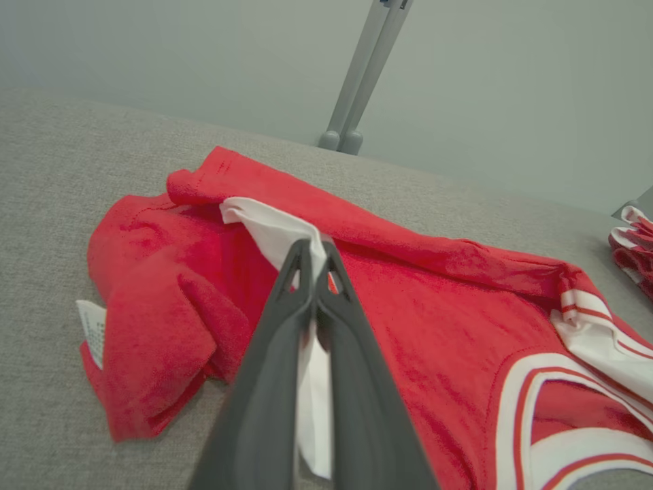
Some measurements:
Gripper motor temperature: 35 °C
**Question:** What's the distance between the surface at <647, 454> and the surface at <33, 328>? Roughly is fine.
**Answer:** ~34 cm

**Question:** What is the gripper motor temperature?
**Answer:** 35 °C

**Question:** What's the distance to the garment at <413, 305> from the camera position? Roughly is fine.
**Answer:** ~20 cm

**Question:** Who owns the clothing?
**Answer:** The photo can't tell me who owns it.

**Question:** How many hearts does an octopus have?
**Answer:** Three hearts

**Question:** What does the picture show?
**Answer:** A dark two-fingered gripper is over a red garment with white trim on a grey surface, with a pale wall or panel behind it.

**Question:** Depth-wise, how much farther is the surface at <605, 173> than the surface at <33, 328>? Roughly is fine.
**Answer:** ~74 cm

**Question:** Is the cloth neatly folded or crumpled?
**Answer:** It is crumpled.

